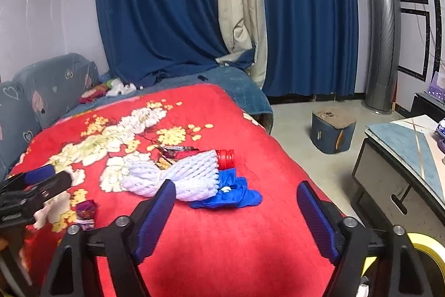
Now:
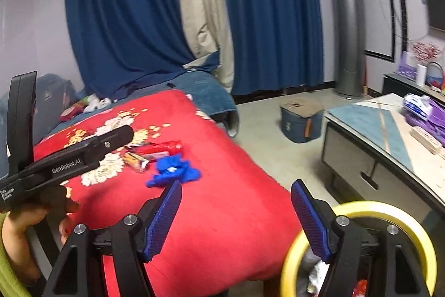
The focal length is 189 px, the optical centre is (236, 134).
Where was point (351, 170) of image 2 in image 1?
[382, 191]
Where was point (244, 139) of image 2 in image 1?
hidden
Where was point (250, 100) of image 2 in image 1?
[279, 102]
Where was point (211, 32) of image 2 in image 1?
[248, 28]
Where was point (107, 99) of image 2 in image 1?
[132, 85]
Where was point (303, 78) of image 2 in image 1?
[335, 86]
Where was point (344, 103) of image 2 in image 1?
[376, 118]
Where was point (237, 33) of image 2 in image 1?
[273, 33]
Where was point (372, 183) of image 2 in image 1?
[401, 207]
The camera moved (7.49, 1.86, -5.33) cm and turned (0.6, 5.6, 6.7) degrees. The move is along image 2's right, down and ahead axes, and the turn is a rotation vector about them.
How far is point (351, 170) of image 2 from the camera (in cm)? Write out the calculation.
In image 1: (382, 191)
Lens distortion: too large to triangulate
Estimated depth ~ 68.0 cm
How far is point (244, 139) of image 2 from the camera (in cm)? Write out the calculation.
In image 1: hidden, so can't triangulate
Estimated depth ~ 143.4 cm
